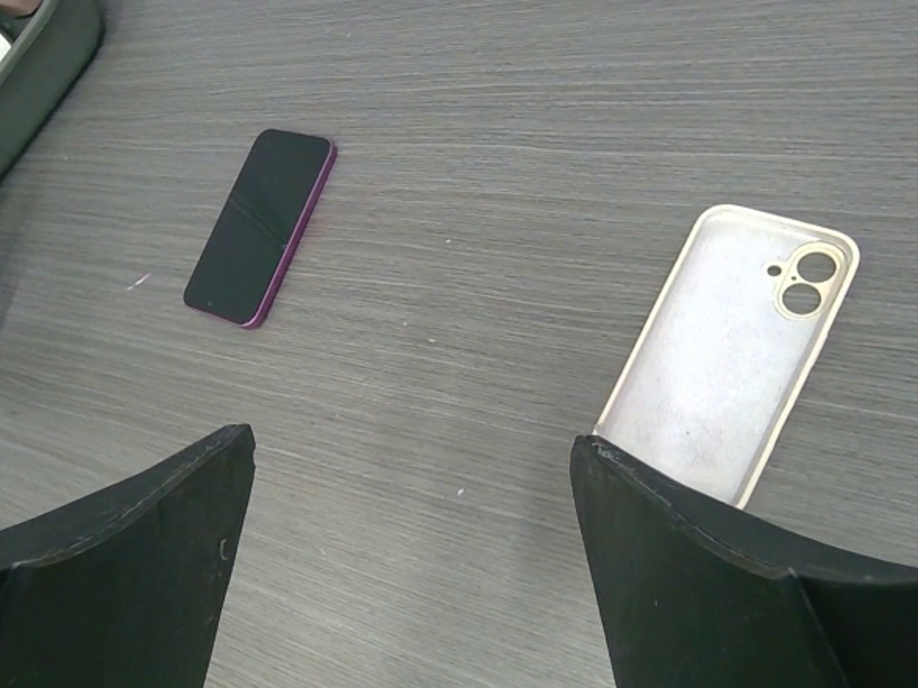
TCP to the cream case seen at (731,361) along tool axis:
4.5 inches
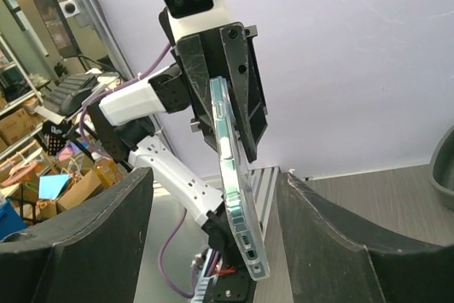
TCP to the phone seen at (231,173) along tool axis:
0.9 inches
